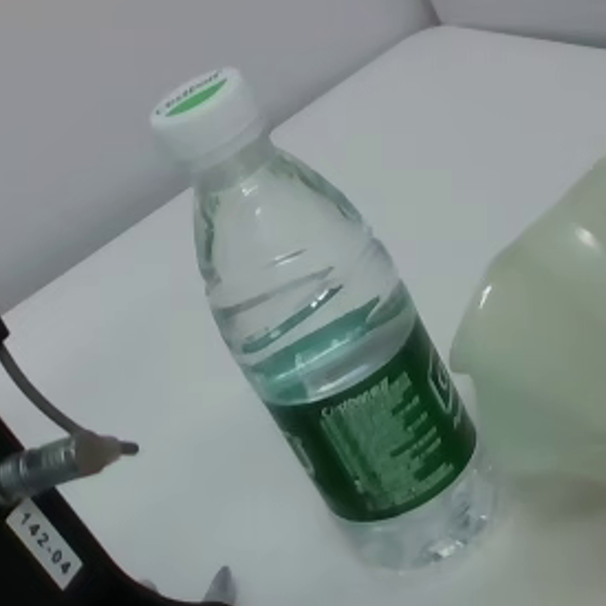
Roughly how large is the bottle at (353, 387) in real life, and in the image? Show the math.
Real size ~ 17.9 cm
Edge pixels: (192, 80), (442, 556)
Size in pixels = sqrt((442 - 192)**2 + (556 - 80)**2) = 538 px
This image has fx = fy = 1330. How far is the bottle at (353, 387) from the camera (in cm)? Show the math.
Depth = focal length * real size / size in pixels = 1330 * 17.9 / 538 = 44.3 cm
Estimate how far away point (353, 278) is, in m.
0.410
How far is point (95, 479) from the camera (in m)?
0.616
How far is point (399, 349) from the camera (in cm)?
42.1
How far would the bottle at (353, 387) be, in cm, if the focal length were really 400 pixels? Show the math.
Depth = focal length * real size / size in pixels = 400 * 17.9 / 538 = 13.3 cm
